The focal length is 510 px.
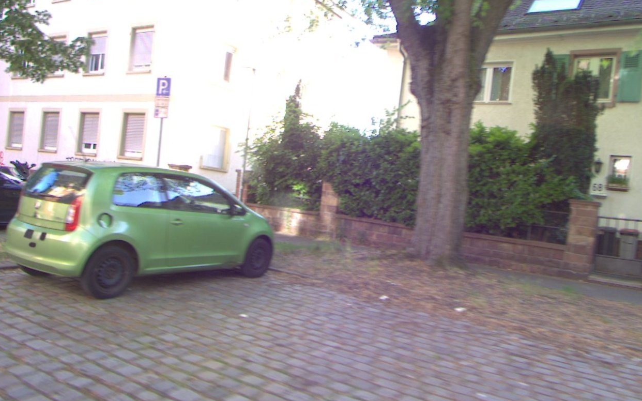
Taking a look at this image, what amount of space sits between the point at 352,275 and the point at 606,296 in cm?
461

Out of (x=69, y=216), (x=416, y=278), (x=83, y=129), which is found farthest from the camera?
(x=83, y=129)

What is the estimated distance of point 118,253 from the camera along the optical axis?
18.8 feet

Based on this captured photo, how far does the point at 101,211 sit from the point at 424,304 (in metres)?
4.11

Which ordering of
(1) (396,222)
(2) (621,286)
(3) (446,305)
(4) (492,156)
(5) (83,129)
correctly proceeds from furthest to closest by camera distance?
(5) (83,129)
(1) (396,222)
(4) (492,156)
(2) (621,286)
(3) (446,305)

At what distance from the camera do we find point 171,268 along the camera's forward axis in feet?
20.8

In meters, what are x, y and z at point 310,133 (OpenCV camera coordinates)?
(-0.28, -1.88, 14.99)

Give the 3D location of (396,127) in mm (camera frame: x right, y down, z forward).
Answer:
(2117, -1951, 14204)

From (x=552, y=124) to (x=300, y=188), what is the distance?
22.2 feet

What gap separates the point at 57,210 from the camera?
220 inches

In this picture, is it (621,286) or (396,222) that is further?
(396,222)

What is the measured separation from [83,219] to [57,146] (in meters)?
18.0

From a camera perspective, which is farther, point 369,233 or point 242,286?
point 369,233

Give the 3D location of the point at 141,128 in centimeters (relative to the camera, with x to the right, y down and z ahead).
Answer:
(-648, -251, 1885)

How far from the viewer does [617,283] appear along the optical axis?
32.6 ft

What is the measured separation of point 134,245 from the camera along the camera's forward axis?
5890 mm

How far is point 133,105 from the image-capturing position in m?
18.9

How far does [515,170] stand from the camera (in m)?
11.5

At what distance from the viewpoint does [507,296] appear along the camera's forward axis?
7.08 m

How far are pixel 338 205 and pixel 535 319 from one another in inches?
317

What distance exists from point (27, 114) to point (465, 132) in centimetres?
2099

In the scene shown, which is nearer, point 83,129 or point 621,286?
point 621,286

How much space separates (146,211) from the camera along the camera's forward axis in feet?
19.8
